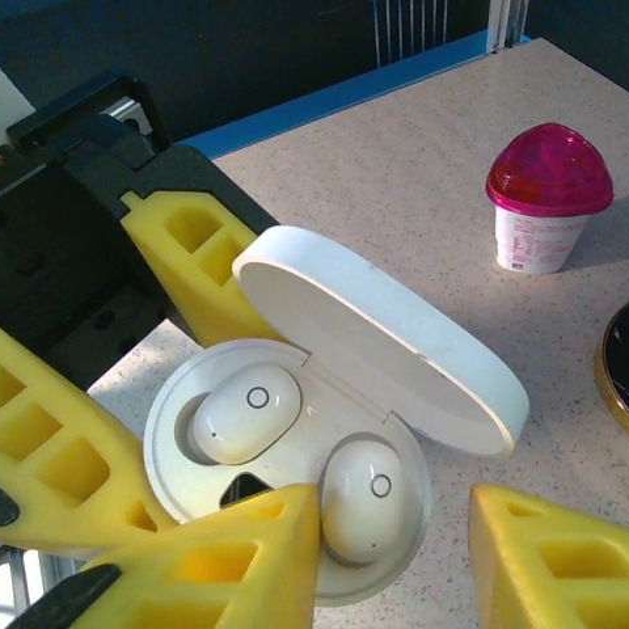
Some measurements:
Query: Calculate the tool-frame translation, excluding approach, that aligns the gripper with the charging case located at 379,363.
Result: Left by 0.1 inches, then up by 0.9 inches
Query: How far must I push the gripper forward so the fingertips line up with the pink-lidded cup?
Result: 13.3 inches
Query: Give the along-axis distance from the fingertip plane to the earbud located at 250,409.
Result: 0.4 inches
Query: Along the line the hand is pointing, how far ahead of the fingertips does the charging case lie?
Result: 0.5 inches
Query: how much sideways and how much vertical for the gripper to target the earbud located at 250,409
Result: Left by 1.0 inches, then up by 0.6 inches
